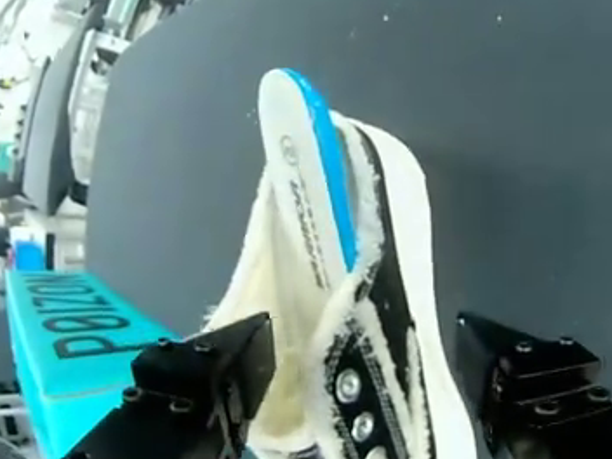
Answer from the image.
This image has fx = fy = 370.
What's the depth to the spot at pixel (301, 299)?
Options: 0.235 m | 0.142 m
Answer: 0.142 m
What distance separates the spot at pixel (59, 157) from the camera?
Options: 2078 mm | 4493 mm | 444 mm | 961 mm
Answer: 961 mm
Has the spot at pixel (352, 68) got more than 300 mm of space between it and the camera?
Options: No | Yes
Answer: No
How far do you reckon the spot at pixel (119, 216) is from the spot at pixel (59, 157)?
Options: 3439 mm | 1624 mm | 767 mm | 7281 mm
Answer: 767 mm
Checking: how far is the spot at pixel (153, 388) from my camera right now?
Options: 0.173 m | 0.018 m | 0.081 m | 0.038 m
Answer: 0.081 m
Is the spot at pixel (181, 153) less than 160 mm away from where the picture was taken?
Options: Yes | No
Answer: No
